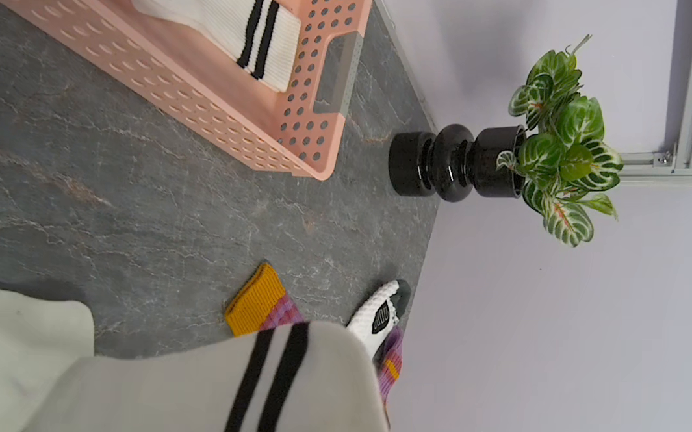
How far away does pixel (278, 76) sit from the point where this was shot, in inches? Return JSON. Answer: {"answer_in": 17.2}
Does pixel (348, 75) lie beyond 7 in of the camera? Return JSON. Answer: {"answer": true}
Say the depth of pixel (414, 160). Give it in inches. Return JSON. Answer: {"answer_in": 25.0}
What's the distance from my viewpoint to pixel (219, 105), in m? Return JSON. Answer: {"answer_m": 0.301}
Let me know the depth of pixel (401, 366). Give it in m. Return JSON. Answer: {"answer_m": 0.733}
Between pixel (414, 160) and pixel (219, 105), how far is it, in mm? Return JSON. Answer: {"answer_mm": 380}
